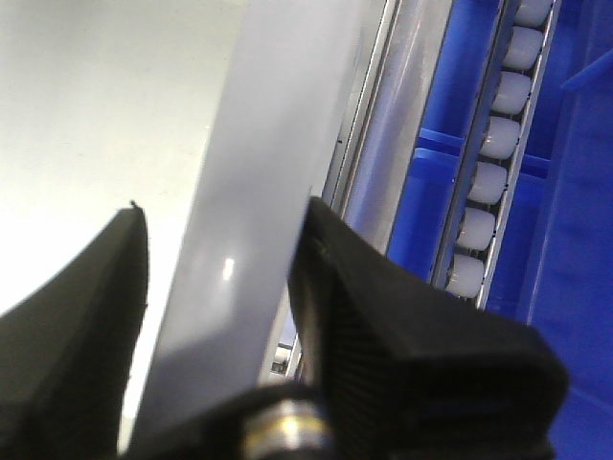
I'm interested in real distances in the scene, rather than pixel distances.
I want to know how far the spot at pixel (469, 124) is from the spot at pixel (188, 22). The distance is about 202 mm.
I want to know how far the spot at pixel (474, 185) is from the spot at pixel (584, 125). The distance is about 77 mm.
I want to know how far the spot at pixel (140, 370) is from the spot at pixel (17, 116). The distance is about 159 mm.
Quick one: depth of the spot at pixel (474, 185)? Its depth is about 331 mm.
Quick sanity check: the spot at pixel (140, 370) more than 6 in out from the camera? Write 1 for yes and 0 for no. 1
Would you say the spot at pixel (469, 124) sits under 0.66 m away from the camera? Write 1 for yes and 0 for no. 1
